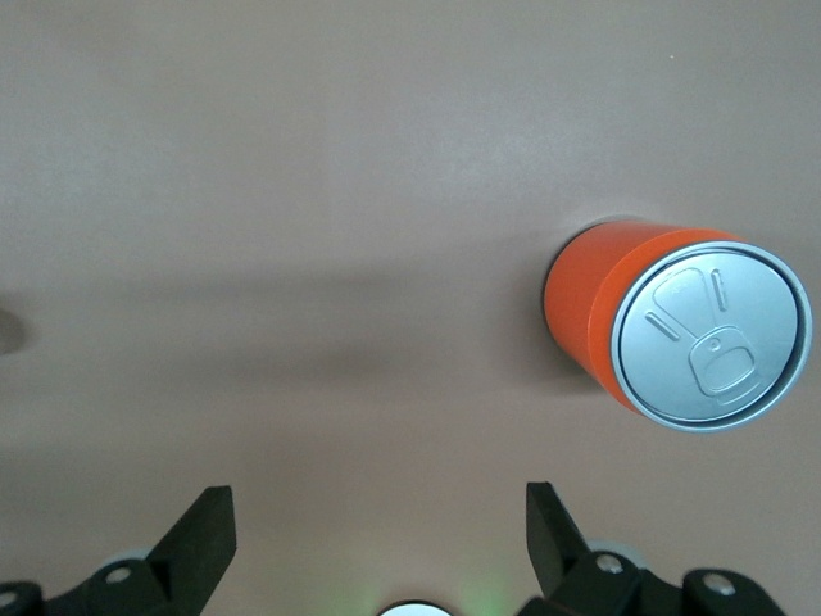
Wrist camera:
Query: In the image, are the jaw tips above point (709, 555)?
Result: Yes.
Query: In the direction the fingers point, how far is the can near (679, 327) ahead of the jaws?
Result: About 25.1 centimeters, forward only.
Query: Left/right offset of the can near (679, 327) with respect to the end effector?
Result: 23.5 centimeters to the right, more or less.
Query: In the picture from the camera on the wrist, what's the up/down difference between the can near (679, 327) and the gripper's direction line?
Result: Just 1.6 centimeters up.
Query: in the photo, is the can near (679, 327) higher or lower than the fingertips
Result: The can near (679, 327) is higher in the photo.
